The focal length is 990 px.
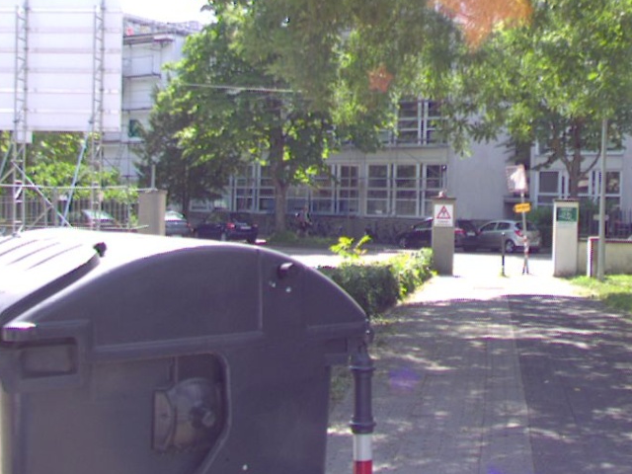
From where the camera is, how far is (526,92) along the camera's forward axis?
1867 cm

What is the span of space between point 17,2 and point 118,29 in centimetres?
275

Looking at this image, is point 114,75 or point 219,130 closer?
point 114,75

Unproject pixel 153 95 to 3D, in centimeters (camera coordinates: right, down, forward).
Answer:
(-804, -689, 4979)

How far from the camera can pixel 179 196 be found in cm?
5058

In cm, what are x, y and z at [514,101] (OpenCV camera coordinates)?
(383, -253, 1866)

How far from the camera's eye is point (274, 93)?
42.1 meters

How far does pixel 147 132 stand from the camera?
50.9m

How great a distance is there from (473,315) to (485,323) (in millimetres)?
953

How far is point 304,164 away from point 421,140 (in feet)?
29.3

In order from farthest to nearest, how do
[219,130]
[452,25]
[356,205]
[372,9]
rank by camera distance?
[356,205] > [219,130] > [452,25] > [372,9]

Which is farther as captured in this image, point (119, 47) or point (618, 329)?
point (119, 47)

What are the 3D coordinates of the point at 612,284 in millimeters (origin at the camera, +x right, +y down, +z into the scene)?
(6110, 943, 19860)

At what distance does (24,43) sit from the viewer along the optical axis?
83.8 ft

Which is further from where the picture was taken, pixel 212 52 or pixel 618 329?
pixel 212 52

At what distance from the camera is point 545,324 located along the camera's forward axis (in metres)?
11.7

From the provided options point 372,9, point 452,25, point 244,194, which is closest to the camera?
point 372,9

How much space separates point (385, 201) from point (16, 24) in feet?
101

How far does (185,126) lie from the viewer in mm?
49372

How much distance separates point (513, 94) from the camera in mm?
18047

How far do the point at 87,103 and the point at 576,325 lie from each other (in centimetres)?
1687

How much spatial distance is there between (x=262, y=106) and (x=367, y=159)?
13.3 metres

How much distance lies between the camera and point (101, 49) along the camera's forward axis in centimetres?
2522
